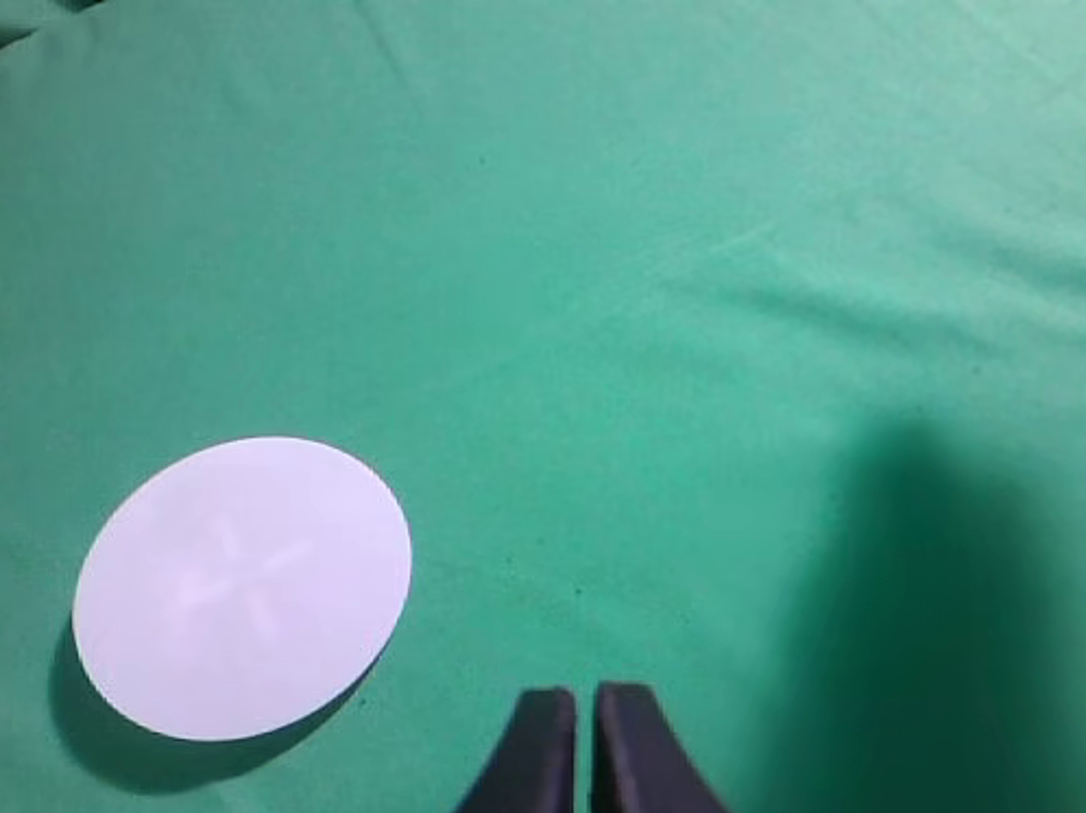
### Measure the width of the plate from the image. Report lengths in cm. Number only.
12.0

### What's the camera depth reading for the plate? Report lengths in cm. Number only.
38.2

